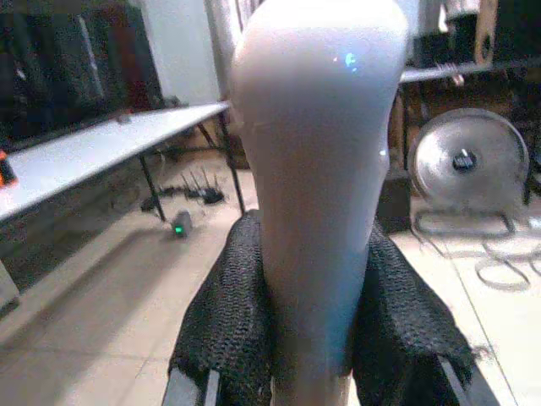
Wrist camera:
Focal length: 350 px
[request] Estimate how far from the lens the surface at [498, 381] is. A rough figure will do. Answer in a sentence.
[reply] The camera sees the surface at [498, 381] at a depth of 0.88 meters.
[request] Say how far the surface at [97, 172] is from the surface at [416, 299]. A rough figure will do. Answer in a sentence.
[reply] The direct distance between the surface at [97, 172] and the surface at [416, 299] works out to 0.93 meters.
[request] Is the separation between the surface at [97, 172] and the camera under 0.4 meters?
[reply] No.
[request] Along the viewing direction, how far away is the surface at [379, 303]? A rough figure will do. Answer in a sentence.
[reply] The scene depth at the surface at [379, 303] is 0.06 meters.
[request] Camera distance of the surface at [416, 299]? A rough figure will do. Answer in a sentence.
[reply] The distance between the lens and the surface at [416, 299] is 0.06 meters.
